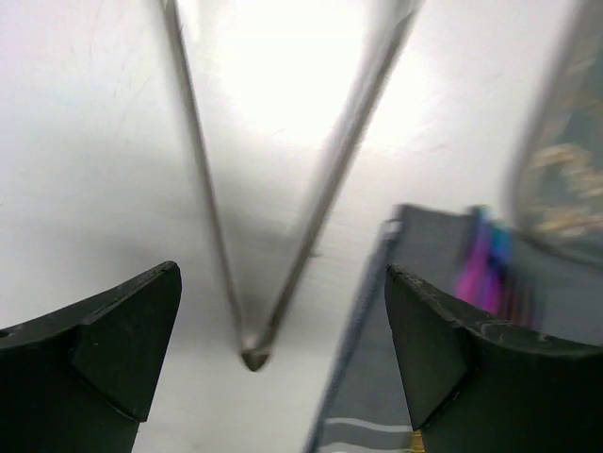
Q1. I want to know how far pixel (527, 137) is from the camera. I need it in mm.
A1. 229 mm.

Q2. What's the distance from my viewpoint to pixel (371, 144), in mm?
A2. 220 mm.

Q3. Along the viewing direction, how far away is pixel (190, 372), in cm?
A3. 24.6 cm.

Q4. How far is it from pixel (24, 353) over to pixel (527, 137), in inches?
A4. 10.5 in.

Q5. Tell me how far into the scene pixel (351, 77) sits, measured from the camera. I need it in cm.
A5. 20.9 cm.

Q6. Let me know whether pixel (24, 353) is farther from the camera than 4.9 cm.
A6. Yes.

